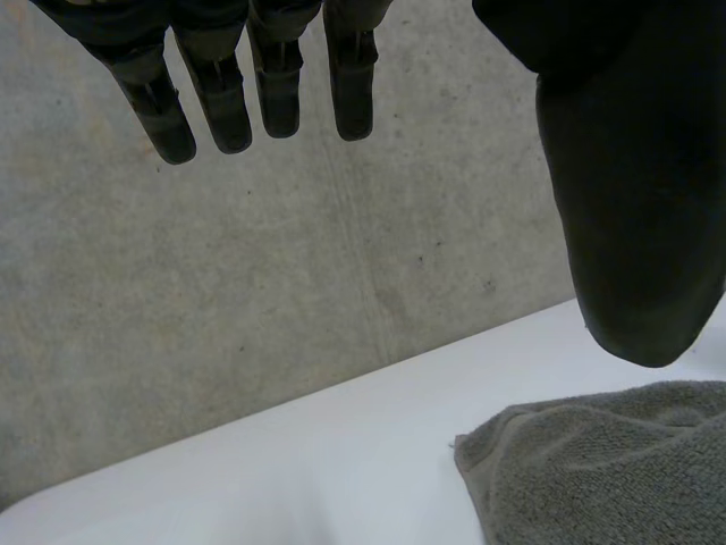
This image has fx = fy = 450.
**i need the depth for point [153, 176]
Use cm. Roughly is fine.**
60 cm.

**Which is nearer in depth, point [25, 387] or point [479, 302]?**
Point [25, 387].

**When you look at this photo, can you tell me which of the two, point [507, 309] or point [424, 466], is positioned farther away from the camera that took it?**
Point [507, 309].

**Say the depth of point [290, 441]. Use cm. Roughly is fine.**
56 cm.

